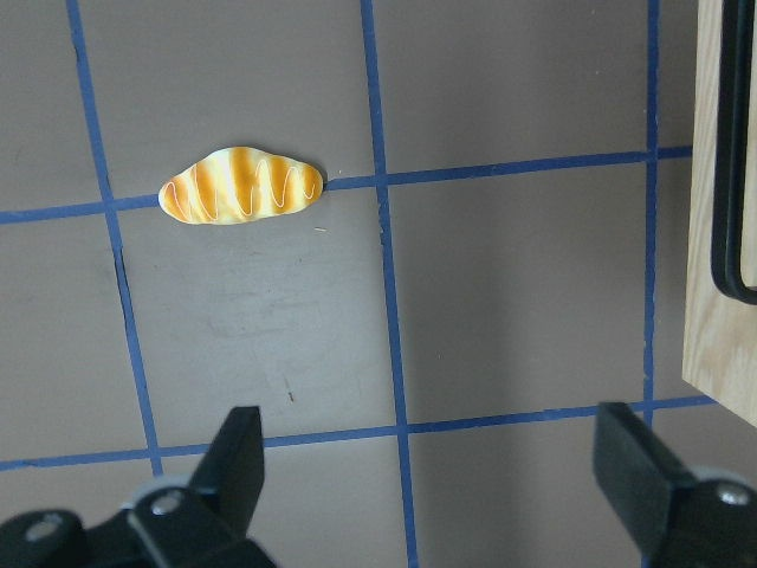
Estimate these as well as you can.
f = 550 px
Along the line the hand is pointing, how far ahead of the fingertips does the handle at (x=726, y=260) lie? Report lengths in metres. It's 0.171 metres.
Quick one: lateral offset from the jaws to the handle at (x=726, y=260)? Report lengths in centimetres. Approximately 18.0 centimetres to the right.
